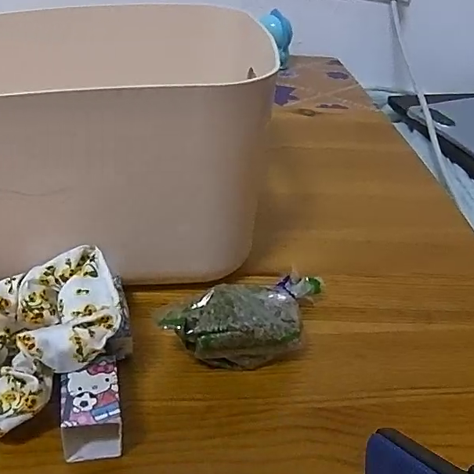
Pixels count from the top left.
If the camera panned left, would the floral scrunchie near x=34, y=344's distance from the centre of the view grow?
no

To pan the camera from the floral scrunchie near x=34, y=344 toward the green snack packet near x=237, y=328, which way should it not turn, right or left?
left

